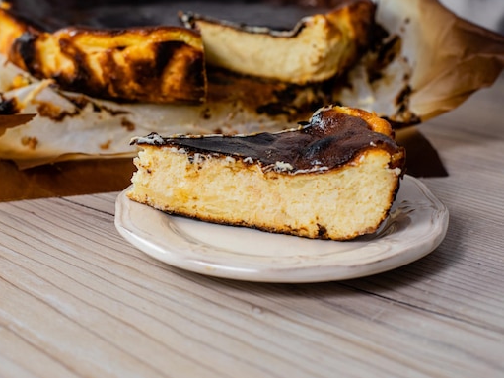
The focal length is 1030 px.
Operator: The slice of cheesecake at <279, 176> and the surface at <52, 128>: which one is nearer to the camera?
Robot: The slice of cheesecake at <279, 176>
Operator: How far away does the white ceramic plate sit from the point where this was shot? Don't use digits.
Robot: Forty-five centimetres
Operator: Give the 3D distance separating the white ceramic plate at <287, 250> and the slice of cheesecake at <279, 176>. Don't use digits.
Robot: Four centimetres
Operator: Find the distance between the surface at <235, 293> and the camera. Don't use digits.
Robot: Forty-four centimetres
Operator: Please report the distance between the lens and the surface at <95, 138>. Don't use digits.
Robot: Sixty-two centimetres
Operator: Quick check: how far is the surface at <95, 138> from the surface at <235, 293>? Don't use digits.
Robot: Twenty-one centimetres
Operator: How far off is the surface at <357, 194> from whoever took this picture? Don't use digits.
Robot: Forty-six centimetres
